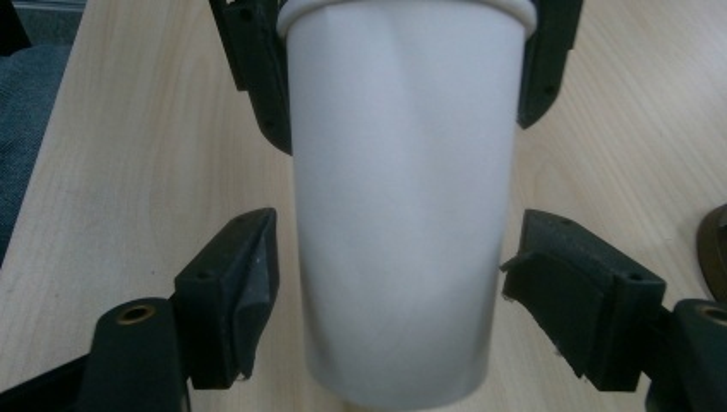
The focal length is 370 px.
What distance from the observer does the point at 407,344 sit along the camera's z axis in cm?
8.3

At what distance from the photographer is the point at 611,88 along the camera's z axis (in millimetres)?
262

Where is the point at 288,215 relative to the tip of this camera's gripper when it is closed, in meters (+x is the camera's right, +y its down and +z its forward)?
(-0.043, -0.002, 0.059)

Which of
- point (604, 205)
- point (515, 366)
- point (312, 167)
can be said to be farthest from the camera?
point (604, 205)

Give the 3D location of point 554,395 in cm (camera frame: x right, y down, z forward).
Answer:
(7.9, 7.8, 15.3)

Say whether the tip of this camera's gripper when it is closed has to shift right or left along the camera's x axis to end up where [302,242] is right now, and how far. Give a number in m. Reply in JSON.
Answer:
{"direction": "left", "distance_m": 0.024}

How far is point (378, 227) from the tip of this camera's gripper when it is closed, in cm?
3.4

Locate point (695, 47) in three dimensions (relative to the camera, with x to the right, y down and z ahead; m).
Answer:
(0.277, -0.133, 0.310)

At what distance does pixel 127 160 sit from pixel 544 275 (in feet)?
0.58

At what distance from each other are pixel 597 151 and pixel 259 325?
0.755 feet

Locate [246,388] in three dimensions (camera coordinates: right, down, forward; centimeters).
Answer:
(-4.3, 6.7, 13.5)

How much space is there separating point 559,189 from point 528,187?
1.9 cm

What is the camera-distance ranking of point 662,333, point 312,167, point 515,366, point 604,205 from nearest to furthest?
point 662,333 < point 312,167 < point 515,366 < point 604,205

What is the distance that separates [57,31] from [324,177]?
3.739 feet

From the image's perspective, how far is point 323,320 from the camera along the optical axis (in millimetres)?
89

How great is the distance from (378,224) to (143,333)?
46mm

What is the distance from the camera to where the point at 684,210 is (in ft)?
0.71

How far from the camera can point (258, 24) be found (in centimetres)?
8.2

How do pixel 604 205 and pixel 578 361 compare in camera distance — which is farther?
pixel 604 205

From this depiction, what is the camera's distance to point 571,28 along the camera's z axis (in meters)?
0.09

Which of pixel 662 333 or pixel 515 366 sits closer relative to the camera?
pixel 662 333

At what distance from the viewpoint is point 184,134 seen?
0.599 feet

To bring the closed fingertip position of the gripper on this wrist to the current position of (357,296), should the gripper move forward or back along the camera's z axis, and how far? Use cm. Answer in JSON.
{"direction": "back", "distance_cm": 2.9}

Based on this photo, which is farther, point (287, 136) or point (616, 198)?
point (616, 198)

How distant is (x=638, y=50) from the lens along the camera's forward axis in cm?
29.3

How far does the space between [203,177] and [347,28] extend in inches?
4.92

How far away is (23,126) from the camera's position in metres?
0.21
